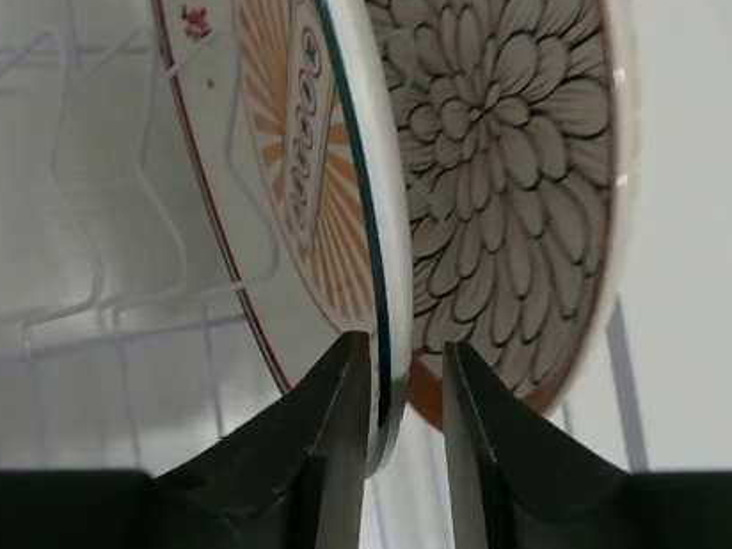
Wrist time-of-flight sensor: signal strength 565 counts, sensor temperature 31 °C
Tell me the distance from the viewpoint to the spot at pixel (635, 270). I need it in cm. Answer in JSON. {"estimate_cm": 40.4}
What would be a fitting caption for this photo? A robot gripper reaches for the edge of a plate in a white wire dish rack.
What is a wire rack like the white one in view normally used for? It is used to hold dishes upright while they are washed or dried.
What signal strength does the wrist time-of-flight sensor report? 565 counts
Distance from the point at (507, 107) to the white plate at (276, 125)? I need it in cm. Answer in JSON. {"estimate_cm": 7.0}
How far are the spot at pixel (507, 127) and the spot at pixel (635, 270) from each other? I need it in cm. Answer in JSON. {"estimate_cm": 27.4}
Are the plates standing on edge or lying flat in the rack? They are standing on edge.
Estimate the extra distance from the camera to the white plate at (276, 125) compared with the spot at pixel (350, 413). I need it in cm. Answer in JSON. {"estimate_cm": 8.0}
